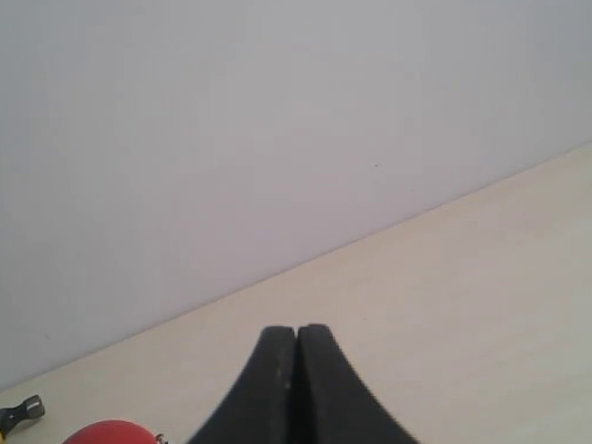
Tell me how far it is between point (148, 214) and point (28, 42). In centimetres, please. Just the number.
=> 22.3
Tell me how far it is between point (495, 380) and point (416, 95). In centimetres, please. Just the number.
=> 35.2
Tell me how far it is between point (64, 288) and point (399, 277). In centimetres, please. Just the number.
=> 40.4
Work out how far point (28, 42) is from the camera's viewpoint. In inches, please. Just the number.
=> 23.6
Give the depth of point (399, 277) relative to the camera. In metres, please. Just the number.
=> 0.604
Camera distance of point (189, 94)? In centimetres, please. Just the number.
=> 63.7
